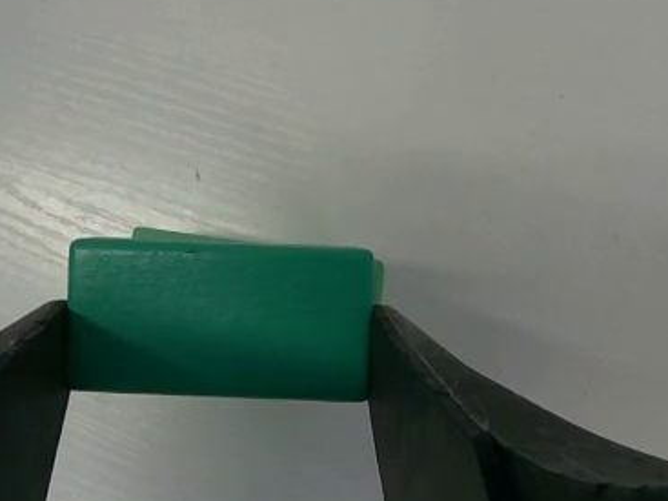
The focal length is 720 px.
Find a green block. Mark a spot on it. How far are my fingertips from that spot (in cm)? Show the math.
Where the fingertips would meet: pixel (217, 321), depth ≈ 14.9 cm
Green block: pixel (195, 317), depth ≈ 13.9 cm
Ahead = object depth - fingertip depth = 13.9 - 14.9 = -1.0 cm
Right of the fingertips ≈ -0.4 cm
Down from the fingertips ≈ -0.2 cm
Distance = √(ahead² + right² + down²) = √((-1.0)² + (-0.4)² + (-0.2)²) = 1.1 cm
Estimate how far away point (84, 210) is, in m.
0.227
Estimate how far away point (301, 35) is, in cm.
22.4
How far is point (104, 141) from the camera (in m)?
0.228
